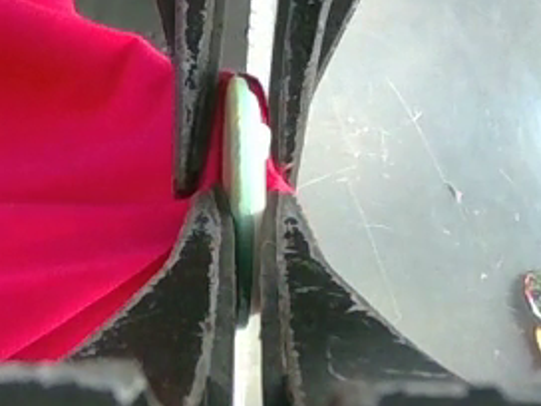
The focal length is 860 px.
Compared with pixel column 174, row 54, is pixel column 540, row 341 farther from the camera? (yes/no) yes
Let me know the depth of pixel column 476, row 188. about 60.3 cm
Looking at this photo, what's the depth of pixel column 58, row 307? about 28.0 cm
